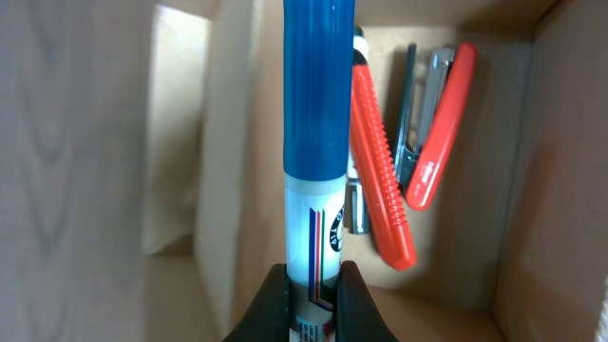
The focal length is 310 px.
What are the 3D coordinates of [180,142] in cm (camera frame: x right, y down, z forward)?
(-10.6, -2.5, 26.1)

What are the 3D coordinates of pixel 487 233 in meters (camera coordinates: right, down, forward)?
(0.116, 0.040, 0.195)

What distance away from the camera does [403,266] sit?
19.6 centimetres

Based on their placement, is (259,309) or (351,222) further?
(351,222)

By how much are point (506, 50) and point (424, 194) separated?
0.334 ft

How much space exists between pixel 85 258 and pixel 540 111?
38.6cm

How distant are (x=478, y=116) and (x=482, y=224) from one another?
6.9 cm

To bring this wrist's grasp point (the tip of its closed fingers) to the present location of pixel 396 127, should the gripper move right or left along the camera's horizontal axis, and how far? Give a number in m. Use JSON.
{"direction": "right", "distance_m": 0.060}

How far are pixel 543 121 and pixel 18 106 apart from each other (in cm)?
45.2

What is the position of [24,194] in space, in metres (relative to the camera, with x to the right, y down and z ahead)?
(-0.294, 0.024, 0.318)

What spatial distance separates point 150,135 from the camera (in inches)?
10.31

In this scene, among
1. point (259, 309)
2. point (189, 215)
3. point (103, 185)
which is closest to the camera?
point (259, 309)

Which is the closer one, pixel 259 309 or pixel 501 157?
pixel 259 309

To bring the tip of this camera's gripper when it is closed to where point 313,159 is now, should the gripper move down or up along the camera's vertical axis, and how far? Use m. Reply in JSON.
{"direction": "up", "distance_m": 0.036}

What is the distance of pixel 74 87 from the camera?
0.964 feet

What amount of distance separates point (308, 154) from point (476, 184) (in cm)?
16.5

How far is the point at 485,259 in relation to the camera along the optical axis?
0.196 meters

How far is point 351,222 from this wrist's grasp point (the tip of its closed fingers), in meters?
0.122

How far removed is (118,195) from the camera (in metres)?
0.283

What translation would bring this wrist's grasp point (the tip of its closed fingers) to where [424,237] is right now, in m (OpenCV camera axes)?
(0.080, 0.011, 0.112)

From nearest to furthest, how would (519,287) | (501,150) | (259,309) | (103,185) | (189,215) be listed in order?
(259,309), (519,287), (501,150), (189,215), (103,185)

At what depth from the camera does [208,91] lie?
9.40 inches

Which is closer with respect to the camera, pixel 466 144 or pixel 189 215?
pixel 466 144

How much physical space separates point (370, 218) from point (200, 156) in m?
0.144

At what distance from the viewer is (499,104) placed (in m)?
0.190

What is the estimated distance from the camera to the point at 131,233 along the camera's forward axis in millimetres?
280

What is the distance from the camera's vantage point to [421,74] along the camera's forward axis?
201 mm
